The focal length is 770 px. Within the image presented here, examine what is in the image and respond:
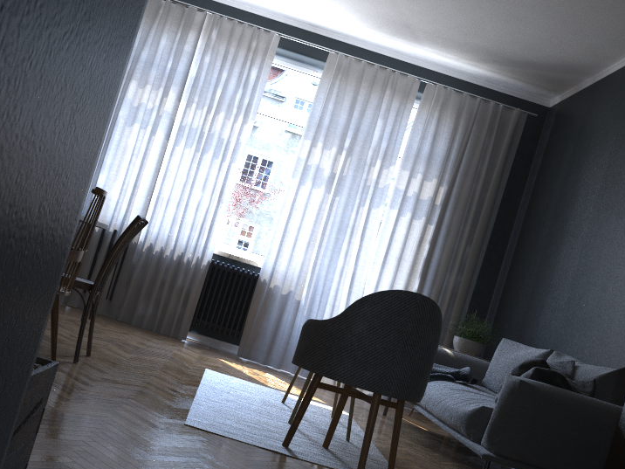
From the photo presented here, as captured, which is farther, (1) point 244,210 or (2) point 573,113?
(1) point 244,210

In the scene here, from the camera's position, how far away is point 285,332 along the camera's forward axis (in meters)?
6.60

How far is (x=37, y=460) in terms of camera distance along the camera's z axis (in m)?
2.09

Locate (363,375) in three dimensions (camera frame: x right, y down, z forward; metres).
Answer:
(0.21, 0.60, 3.25)

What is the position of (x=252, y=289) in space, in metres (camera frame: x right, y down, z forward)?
(-0.53, 0.49, 6.83)

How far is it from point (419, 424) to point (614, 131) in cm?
252

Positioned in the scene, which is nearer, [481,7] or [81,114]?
[81,114]

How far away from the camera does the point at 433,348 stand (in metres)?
3.40

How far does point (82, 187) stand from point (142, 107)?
5.67m

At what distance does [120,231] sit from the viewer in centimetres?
655

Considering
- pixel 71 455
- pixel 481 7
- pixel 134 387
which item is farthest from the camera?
pixel 481 7

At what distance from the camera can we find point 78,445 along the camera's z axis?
2.36m

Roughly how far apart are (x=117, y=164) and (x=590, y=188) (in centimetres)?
379

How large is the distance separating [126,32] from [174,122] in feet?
18.2

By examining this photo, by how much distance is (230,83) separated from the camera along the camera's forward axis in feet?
22.1

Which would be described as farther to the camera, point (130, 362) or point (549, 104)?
point (549, 104)

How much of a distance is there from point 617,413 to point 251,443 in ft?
5.54

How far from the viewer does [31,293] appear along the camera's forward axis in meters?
1.11

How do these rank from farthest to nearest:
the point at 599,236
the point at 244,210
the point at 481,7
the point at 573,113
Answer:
the point at 244,210 → the point at 573,113 → the point at 481,7 → the point at 599,236

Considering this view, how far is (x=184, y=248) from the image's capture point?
21.7 ft

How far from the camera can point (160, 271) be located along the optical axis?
21.5 feet

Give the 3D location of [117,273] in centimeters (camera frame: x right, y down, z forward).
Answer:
(-168, 34, 658)

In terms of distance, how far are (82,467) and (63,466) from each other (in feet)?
0.21
